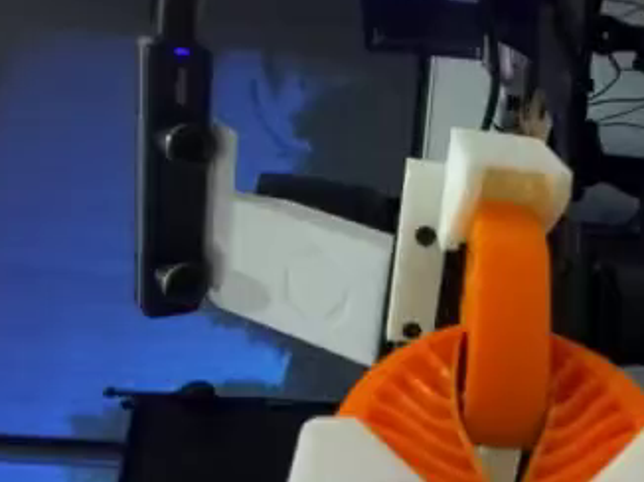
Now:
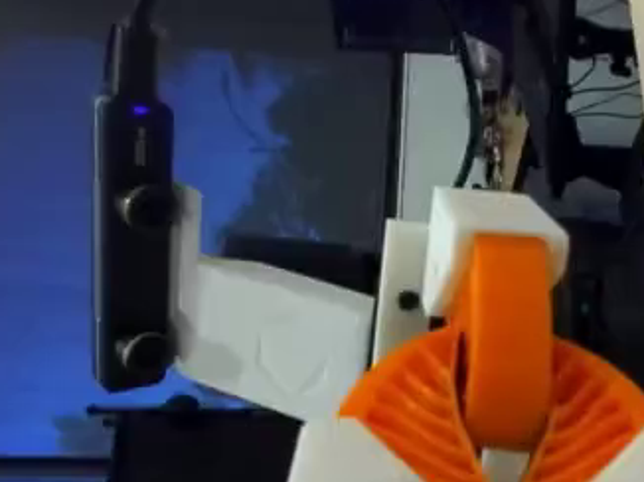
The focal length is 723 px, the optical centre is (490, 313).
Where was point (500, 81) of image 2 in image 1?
[525, 86]
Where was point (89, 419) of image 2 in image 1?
[107, 401]
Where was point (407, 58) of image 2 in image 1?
[434, 62]
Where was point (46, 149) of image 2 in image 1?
[78, 137]
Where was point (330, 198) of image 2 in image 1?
hidden
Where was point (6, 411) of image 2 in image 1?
[27, 391]
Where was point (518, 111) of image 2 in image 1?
[541, 114]
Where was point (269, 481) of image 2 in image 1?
[280, 469]
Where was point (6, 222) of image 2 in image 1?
[36, 207]
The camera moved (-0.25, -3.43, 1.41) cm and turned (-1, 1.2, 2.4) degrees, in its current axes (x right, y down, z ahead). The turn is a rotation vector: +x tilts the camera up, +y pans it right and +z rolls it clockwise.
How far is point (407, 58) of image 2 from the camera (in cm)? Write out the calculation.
Match in image 1: (434, 62)
Lens distortion: small
With the camera's turn undone = (434, 62) rotated by (1, -1.2, -2.4) degrees = (408, 50)
Disparity in y = 50 − 58 = -8 px, too small to triangulate
Depth ≈ 287.0 cm
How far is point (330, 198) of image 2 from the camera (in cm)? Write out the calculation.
Match in image 1: hidden, so can't triangulate
Depth ≈ 267.1 cm
